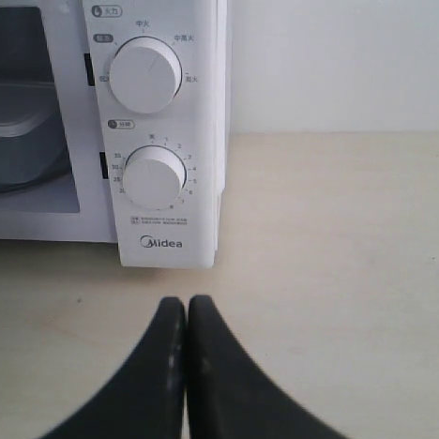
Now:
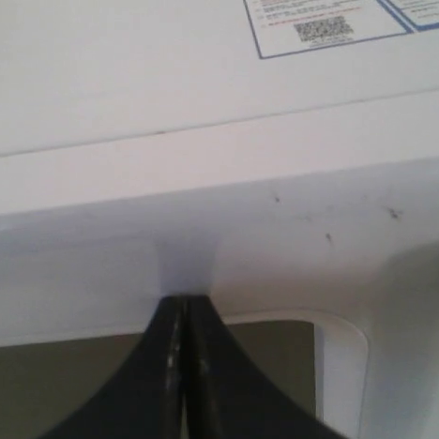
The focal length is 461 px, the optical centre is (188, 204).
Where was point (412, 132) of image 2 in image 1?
out of view
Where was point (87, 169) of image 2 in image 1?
out of view
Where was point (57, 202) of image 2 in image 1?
out of view
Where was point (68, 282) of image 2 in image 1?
out of view
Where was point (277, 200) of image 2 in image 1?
out of view
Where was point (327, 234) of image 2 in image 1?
out of view
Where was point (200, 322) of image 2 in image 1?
on the gripper
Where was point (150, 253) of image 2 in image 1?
out of view
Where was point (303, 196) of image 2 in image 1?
out of view
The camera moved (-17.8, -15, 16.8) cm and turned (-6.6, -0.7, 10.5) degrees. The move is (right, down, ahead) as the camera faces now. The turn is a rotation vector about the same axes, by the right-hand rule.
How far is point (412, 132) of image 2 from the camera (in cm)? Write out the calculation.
In image 1: out of view, so can't triangulate
Depth ≈ 10.2 cm
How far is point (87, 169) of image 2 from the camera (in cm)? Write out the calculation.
In image 1: out of view, so can't triangulate
Depth ≈ 10.7 cm
